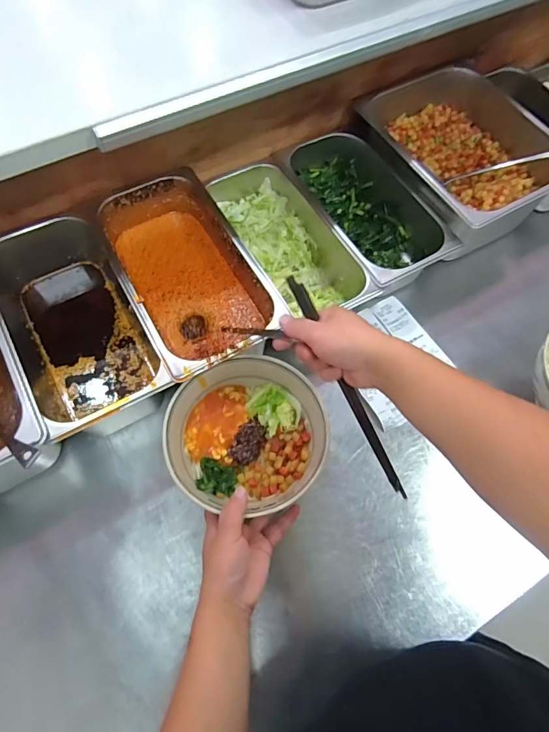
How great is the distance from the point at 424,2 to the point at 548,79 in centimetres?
50.2

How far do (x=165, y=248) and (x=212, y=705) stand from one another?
1.913 feet

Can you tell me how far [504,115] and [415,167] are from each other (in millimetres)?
244

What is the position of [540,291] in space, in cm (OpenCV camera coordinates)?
(50.4, -14.0, 82.8)

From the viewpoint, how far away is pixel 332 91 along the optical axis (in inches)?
27.88

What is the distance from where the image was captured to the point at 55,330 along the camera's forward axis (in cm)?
65.0

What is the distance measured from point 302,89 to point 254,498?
0.62 meters

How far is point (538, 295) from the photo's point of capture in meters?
0.82

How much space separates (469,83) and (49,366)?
843mm

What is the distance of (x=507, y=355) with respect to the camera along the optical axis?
0.71 metres

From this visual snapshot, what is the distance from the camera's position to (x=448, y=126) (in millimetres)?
821

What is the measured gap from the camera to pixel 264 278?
1.945ft

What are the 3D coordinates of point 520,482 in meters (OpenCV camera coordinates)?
(0.183, 0.087, 0.325)

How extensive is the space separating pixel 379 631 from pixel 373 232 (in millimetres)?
625

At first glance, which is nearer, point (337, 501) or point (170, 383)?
point (170, 383)

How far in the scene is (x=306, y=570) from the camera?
59.4 cm

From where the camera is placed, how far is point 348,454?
2.111 ft

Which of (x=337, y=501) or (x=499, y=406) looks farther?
(x=337, y=501)

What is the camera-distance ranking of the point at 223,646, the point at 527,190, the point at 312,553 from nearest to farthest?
1. the point at 223,646
2. the point at 312,553
3. the point at 527,190

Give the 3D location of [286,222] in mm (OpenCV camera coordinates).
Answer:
(21, -247, 753)

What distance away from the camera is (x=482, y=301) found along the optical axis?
79.5 centimetres

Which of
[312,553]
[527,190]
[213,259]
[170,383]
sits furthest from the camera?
[527,190]

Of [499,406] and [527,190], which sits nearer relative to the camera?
[499,406]
